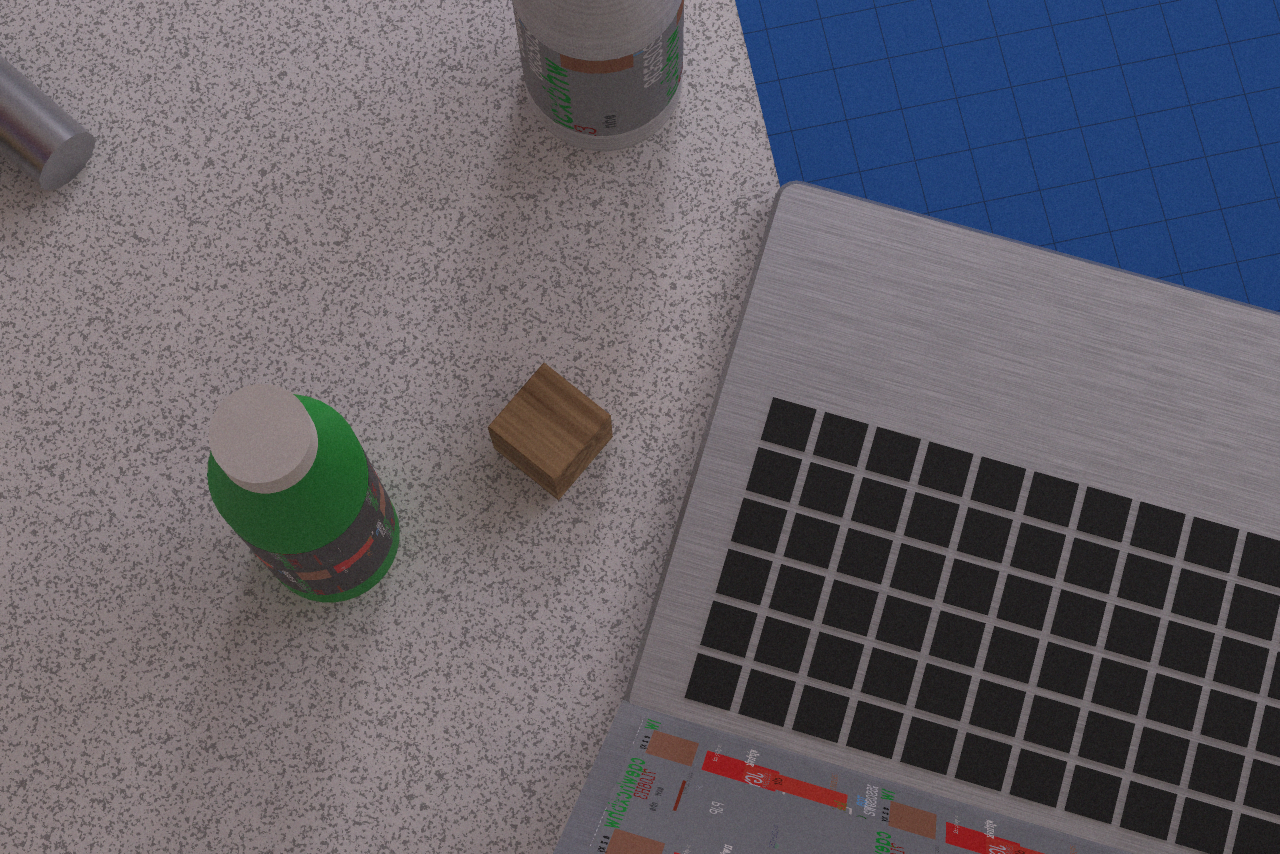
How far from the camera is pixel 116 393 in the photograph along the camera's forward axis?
785 mm

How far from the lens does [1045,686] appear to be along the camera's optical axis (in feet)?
2.43

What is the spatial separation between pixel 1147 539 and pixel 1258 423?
59 millimetres

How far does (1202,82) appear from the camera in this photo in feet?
2.66

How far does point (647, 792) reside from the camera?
67.5 centimetres

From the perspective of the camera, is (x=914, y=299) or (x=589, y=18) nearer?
(x=589, y=18)

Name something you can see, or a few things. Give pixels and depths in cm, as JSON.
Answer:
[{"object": "bottle", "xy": [301, 492], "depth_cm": 65.1}]

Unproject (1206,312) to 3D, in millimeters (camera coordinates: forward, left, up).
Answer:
(775, -202, 41)

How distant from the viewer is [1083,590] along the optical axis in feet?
2.46

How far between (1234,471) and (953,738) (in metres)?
0.14

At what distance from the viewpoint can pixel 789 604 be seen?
29.46 inches

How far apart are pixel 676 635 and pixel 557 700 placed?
0.05 meters

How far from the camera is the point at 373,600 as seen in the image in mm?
764

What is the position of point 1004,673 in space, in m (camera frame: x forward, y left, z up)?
(0.741, -0.124, -0.084)

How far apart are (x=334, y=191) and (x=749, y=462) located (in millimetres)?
186

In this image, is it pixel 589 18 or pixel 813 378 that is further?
pixel 813 378

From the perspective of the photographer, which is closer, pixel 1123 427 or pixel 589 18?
pixel 589 18

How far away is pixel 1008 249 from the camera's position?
2.566 ft
